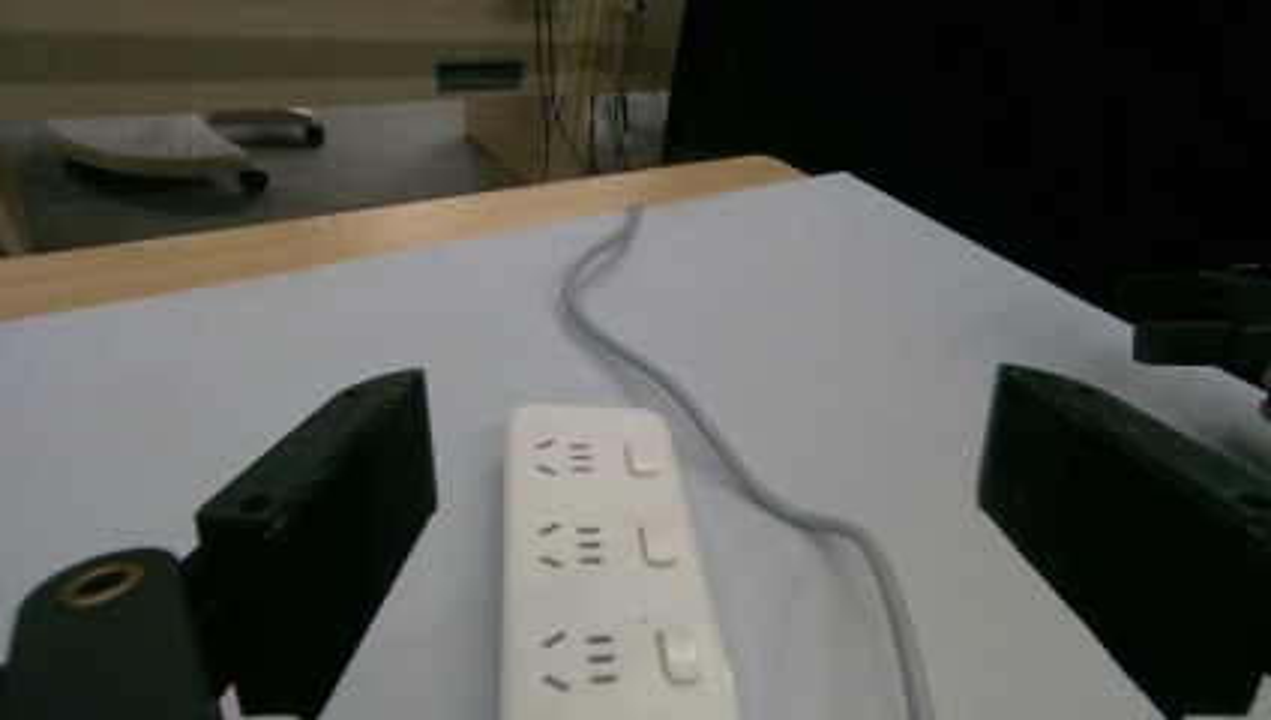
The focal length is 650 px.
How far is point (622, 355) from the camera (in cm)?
35.2
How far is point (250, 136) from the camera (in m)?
1.844
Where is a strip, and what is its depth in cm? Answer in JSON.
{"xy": [607, 586], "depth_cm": 22.1}
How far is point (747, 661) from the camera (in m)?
0.239
